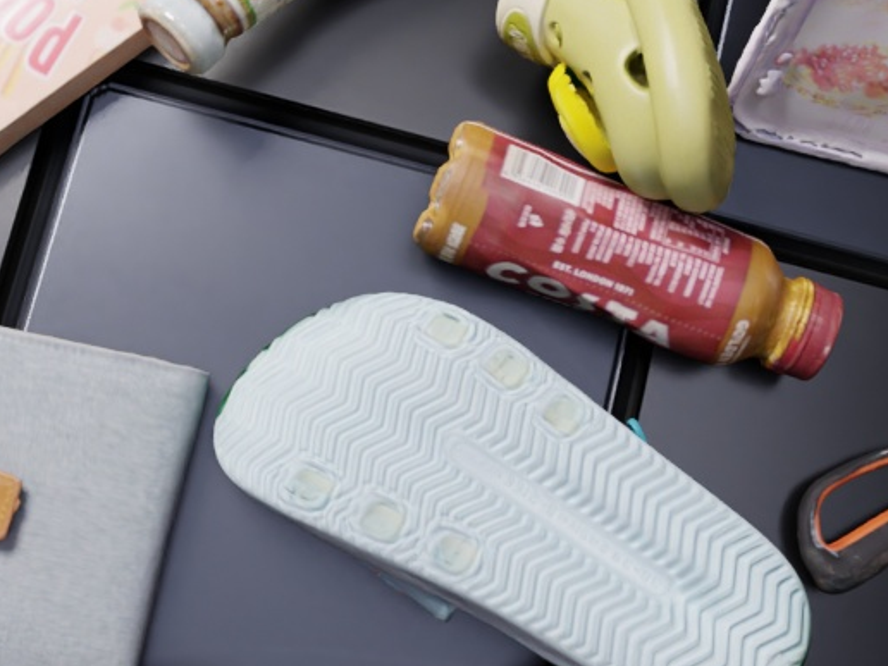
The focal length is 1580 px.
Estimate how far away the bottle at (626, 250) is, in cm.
64.8
